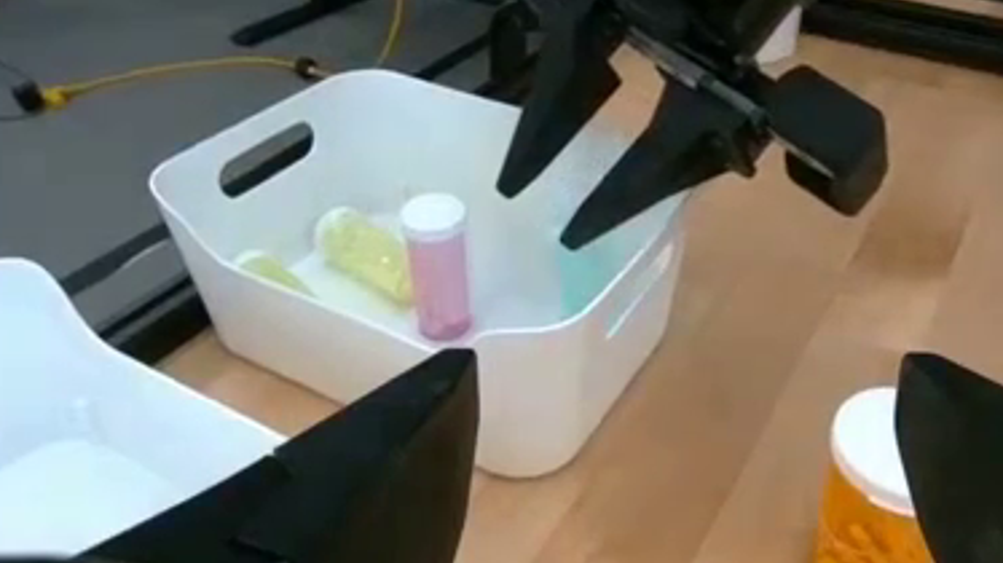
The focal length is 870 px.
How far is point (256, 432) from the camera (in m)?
0.263
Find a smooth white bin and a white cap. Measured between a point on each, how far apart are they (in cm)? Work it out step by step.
Smooth white bin: at (408, 135), depth: about 43.3 cm
White cap: at (862, 430), depth: about 26.0 cm
Difference in the image plane: about 20.8 cm
Depth difference = 43.3 - 26.0 = 17.3 cm
Distance = sqrt(difference in the image plane^2 + depth difference^2) = sqrt(20.8^2 + 17.3^2) = 27.1 cm
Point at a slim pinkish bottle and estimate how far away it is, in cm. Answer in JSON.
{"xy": [433, 215], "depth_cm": 34.8}
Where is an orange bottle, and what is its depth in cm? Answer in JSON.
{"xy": [867, 548], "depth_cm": 26.4}
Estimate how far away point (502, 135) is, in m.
0.405
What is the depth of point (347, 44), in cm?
282.9
